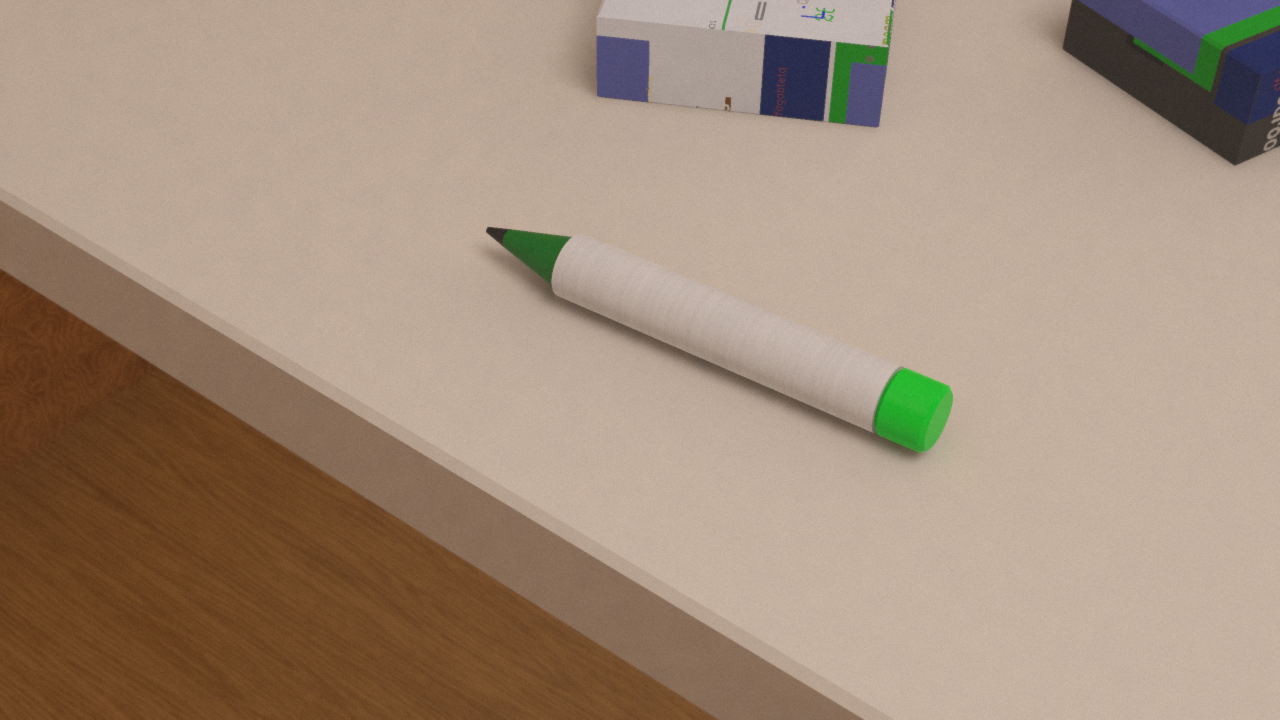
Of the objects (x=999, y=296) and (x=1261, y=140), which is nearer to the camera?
(x=999, y=296)

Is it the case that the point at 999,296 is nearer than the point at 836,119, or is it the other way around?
the point at 999,296

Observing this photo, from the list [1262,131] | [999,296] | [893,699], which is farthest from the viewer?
[1262,131]

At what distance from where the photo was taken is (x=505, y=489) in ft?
1.204

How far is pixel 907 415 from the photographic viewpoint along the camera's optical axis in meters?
0.367

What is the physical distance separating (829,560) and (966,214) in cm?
11.9

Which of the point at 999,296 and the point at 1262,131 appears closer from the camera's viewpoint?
the point at 999,296

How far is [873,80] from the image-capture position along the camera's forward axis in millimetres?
453

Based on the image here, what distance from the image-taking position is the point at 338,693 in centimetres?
116.1

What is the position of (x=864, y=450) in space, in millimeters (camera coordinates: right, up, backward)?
(47, -19, -376)

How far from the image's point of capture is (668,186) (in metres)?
0.443

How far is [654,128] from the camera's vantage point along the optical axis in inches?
18.17

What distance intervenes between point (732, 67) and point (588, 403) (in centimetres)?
11.5

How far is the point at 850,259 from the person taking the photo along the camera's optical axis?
0.423m

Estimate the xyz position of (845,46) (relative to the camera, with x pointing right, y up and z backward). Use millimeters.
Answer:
(51, 78, -448)

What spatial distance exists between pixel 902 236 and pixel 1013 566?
0.104m

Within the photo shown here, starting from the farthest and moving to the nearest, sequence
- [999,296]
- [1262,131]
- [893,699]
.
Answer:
[1262,131] > [999,296] > [893,699]

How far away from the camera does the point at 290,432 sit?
409 mm

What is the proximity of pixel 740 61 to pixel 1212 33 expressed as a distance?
0.381 feet

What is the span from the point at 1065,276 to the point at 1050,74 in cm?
8.5

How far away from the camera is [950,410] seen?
0.377 m

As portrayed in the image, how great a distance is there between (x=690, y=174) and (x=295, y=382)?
11.4cm

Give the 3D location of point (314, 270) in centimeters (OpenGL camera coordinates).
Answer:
(-7.5, 2.1, -41.8)
